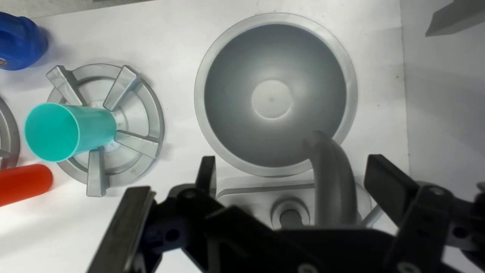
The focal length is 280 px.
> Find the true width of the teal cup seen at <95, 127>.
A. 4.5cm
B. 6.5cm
A.
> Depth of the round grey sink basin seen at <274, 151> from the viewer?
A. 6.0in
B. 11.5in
B.
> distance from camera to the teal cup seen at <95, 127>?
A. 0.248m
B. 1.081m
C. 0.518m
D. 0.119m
A.
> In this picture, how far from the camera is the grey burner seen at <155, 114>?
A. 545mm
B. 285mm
B.
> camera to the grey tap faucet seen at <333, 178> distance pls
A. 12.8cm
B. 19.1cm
A.
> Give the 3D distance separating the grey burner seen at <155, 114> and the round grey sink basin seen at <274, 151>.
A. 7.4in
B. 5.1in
B.
